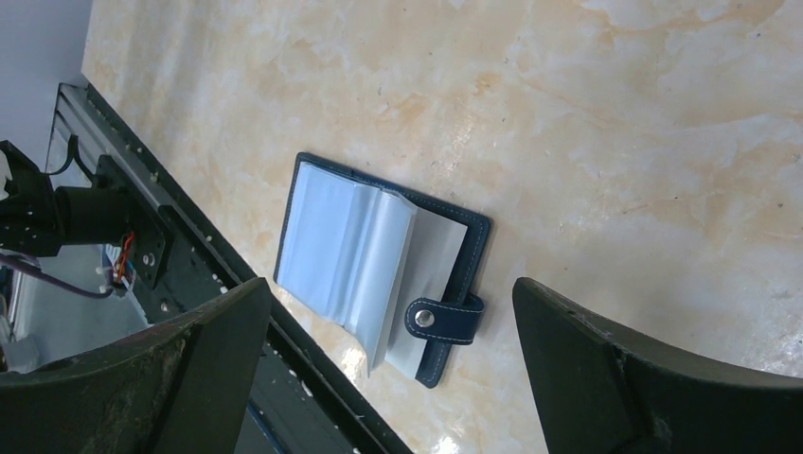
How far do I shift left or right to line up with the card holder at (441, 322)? 24 millimeters to the right
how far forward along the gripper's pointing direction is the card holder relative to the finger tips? About 17 millimeters
